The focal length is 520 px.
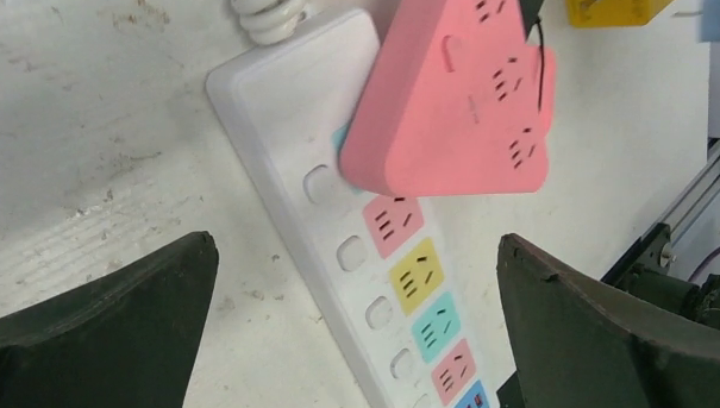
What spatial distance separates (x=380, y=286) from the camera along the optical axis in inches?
10.71

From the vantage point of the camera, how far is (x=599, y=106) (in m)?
0.436

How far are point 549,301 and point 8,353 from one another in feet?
0.303

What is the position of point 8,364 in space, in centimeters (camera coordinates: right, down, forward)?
(-4.6, 2.1, 6.8)

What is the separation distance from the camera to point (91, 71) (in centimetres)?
19.4

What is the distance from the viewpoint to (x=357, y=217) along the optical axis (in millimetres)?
252

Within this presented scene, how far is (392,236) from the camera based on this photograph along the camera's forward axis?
0.883ft

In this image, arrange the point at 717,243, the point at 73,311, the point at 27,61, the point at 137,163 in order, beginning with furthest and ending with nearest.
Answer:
the point at 717,243
the point at 137,163
the point at 27,61
the point at 73,311

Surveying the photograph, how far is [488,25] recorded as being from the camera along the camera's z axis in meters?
0.238

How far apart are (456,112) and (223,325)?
0.151 metres

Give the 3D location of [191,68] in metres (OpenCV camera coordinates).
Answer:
(-0.071, -0.057, 0.216)

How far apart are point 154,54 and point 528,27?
22.2 cm

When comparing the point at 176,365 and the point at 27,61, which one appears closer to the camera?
the point at 176,365

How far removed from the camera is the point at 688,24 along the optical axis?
518 millimetres

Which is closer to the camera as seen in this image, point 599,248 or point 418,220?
point 418,220

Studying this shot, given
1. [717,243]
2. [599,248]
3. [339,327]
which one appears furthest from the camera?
[717,243]

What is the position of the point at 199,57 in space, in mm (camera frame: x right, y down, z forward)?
(-68, -62, 218)

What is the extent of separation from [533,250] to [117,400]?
3.74 inches

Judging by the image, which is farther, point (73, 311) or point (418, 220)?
point (418, 220)

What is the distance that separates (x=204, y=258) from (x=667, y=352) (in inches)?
4.42

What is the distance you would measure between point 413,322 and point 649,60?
1.210 feet

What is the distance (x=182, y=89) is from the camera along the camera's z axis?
0.217 metres

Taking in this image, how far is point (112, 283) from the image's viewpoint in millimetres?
105
